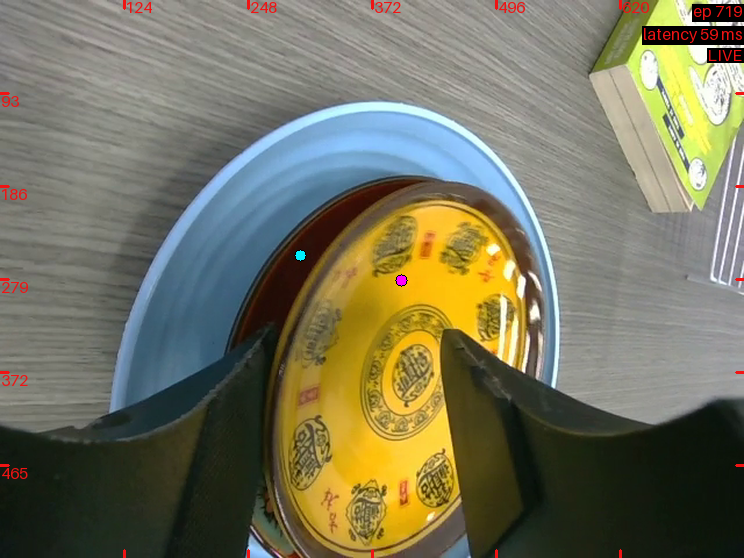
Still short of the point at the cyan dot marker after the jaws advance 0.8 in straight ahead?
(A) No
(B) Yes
(A)
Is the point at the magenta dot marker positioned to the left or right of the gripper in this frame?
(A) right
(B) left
(A)
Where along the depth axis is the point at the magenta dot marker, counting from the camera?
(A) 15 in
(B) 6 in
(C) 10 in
(B)
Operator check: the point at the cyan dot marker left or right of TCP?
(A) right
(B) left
(B)
